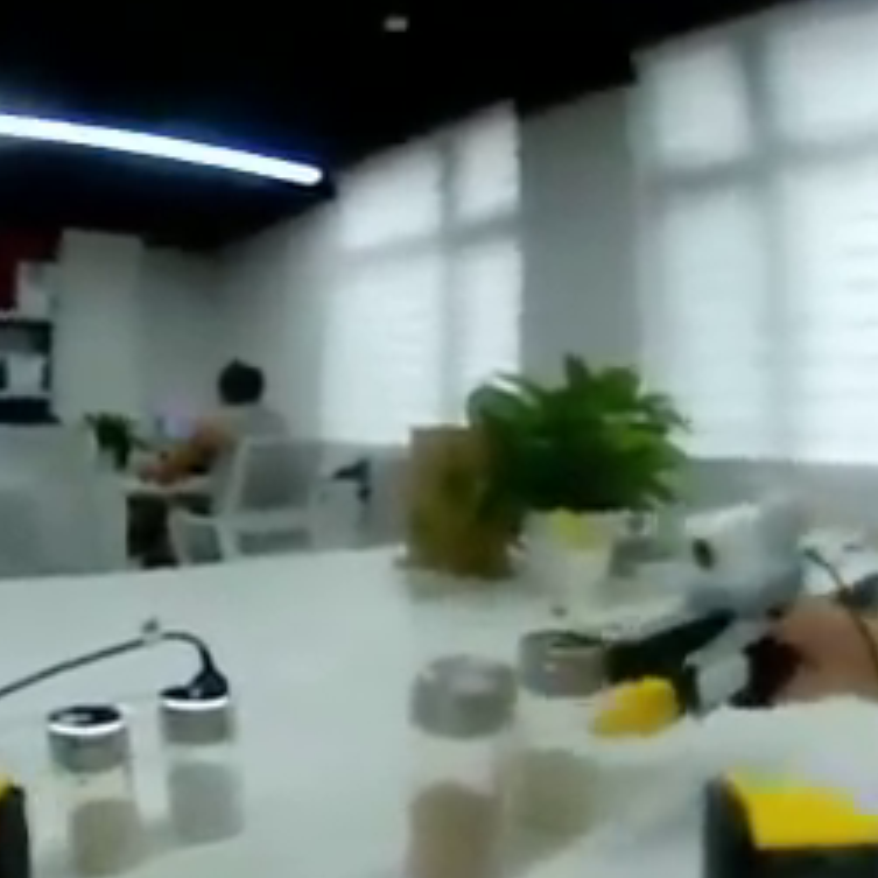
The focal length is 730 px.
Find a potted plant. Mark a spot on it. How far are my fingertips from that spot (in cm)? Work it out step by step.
Where the fingertips would meet: at (355, 750), depth: about 12.4 cm
Potted plant: at (585, 452), depth: about 105.2 cm
Ahead = object depth - fingertip depth = 105.2 - 12.4 = 92.8 cm
Right of the fingertips: about 32.2 cm
Down from the fingertips: about -7.4 cm
Straight-line distance = sqrt(ahead^2 + right^2 + down^2) = sqrt(92.8^2 + 32.2^2 + (-7.4)^2) = 98.5 cm
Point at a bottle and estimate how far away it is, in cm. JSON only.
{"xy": [463, 697], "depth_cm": 33.6}
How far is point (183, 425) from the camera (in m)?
3.608
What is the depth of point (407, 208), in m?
3.957
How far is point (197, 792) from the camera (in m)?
0.385
